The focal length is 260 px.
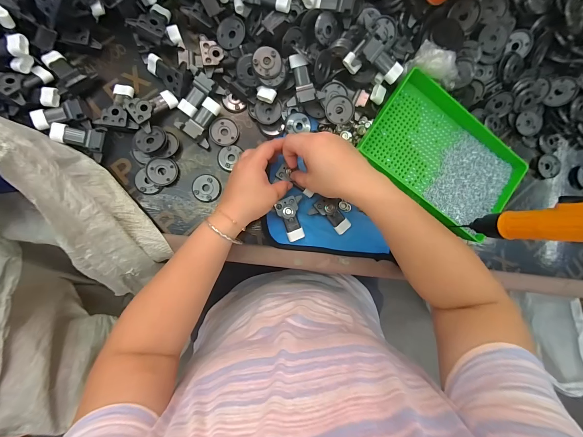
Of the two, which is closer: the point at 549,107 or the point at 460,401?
the point at 460,401

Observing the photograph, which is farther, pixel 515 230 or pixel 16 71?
pixel 16 71

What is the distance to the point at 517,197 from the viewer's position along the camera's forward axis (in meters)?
0.46

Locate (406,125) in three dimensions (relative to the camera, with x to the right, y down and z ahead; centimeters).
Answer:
(17.7, -14.3, 40.5)

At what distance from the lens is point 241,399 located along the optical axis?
9.41 inches

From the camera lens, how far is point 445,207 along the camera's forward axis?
16.21 inches

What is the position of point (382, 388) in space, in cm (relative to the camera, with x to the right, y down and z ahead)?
(8.5, 15.9, 24.6)

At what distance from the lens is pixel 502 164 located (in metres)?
0.42

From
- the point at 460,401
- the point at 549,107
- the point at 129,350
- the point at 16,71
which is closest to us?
the point at 460,401

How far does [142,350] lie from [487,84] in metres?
0.60

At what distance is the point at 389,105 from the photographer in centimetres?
39.9

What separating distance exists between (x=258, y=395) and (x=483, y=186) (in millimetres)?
439

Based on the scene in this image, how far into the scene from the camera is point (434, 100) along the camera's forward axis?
40.9cm

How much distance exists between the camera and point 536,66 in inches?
16.96

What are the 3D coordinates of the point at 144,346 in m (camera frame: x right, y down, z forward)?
(-0.161, 0.141, 0.289)

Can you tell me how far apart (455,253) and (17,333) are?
2.265 ft

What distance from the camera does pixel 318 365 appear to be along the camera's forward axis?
27.2 centimetres

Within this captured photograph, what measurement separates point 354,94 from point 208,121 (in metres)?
0.23

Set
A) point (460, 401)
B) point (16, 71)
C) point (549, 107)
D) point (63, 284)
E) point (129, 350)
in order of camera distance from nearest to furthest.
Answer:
point (460, 401) < point (129, 350) < point (16, 71) < point (549, 107) < point (63, 284)

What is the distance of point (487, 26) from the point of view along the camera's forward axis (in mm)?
396

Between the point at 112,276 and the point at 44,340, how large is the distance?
25.9 centimetres

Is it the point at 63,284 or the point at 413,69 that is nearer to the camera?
the point at 413,69

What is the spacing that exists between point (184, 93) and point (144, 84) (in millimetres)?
71
